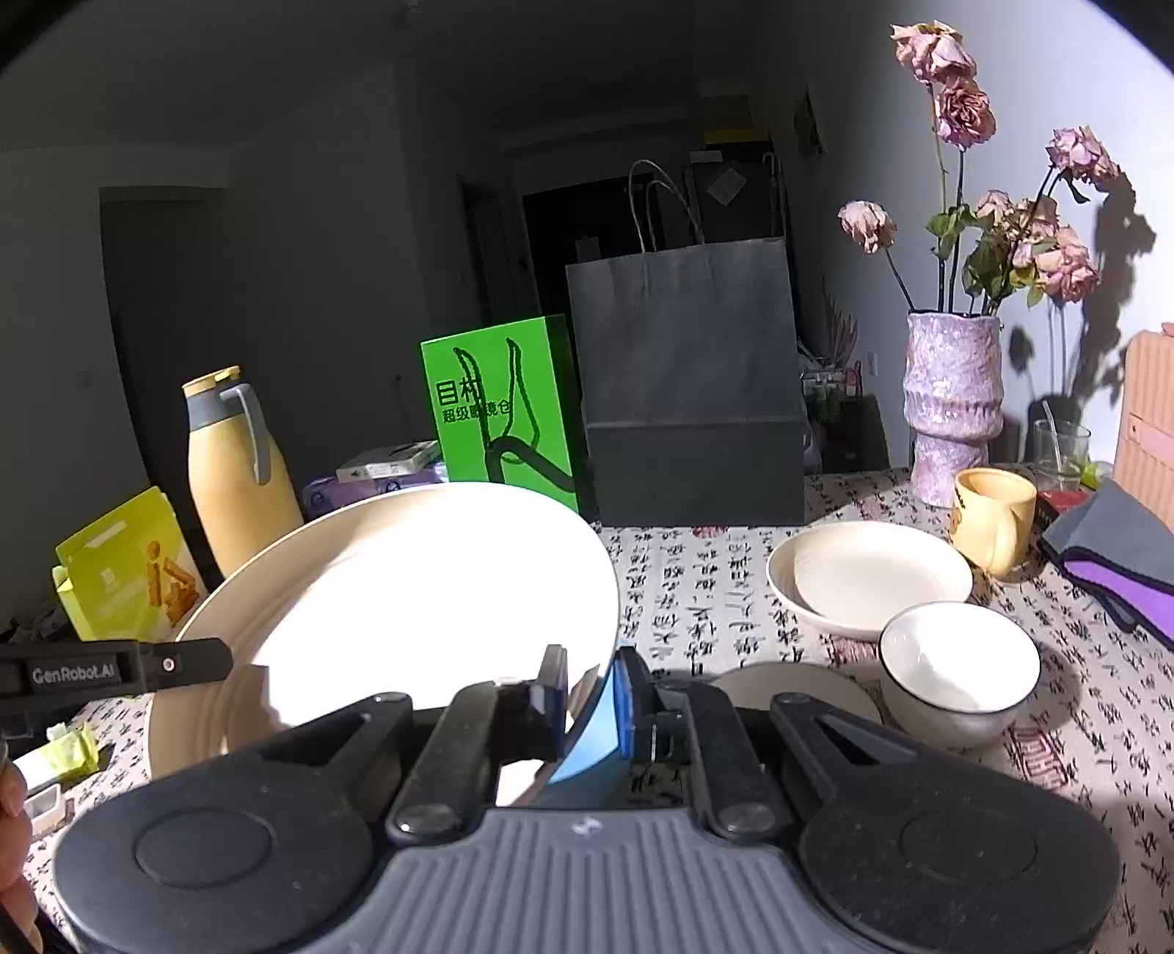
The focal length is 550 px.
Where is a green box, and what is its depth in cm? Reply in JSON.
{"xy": [499, 404], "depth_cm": 66.8}
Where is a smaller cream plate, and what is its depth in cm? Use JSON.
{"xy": [869, 577], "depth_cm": 48.9}
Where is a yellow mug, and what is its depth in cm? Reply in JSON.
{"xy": [990, 518], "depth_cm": 42.6}
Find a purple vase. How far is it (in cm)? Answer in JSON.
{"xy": [949, 404], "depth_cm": 53.3}
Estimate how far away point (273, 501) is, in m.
0.622
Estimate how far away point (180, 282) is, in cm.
249.9
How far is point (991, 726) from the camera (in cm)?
24.2
